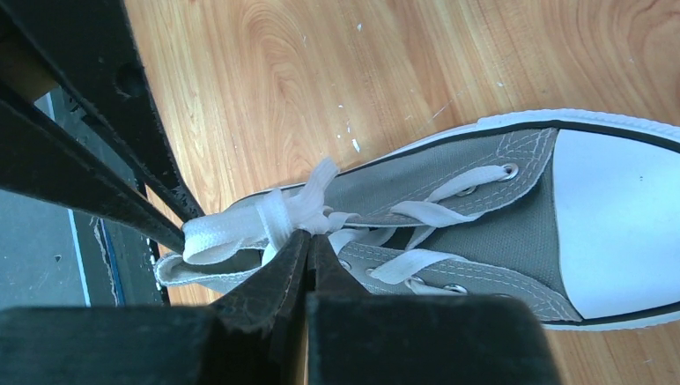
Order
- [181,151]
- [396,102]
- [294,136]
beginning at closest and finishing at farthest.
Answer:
[396,102], [294,136], [181,151]

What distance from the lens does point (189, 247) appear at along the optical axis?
130mm

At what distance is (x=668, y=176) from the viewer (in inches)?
4.90

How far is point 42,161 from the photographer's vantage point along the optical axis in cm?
8.2

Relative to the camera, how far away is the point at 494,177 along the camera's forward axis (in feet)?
0.488

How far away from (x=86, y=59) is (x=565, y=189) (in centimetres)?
14.9

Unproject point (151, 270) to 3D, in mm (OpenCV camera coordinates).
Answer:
(-171, 70, 334)

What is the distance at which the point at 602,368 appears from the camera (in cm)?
16.9

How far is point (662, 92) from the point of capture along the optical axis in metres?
0.158

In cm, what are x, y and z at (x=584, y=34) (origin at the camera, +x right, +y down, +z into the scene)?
(10.8, -7.0, 17.0)

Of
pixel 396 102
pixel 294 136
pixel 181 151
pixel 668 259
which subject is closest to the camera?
pixel 668 259

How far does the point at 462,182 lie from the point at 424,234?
0.086ft

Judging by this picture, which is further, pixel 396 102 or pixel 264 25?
pixel 264 25

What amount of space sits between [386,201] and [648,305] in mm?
102

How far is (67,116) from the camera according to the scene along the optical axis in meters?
0.396

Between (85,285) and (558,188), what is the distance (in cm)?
43.8

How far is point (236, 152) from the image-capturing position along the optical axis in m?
0.278

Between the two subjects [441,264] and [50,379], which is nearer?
[50,379]

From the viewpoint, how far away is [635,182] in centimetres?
12.8

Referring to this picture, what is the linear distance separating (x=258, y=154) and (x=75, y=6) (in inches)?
7.83

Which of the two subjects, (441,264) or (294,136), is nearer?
(441,264)

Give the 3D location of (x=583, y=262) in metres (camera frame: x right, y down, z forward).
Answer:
(0.084, 0.024, 0.132)

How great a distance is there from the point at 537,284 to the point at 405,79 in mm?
126
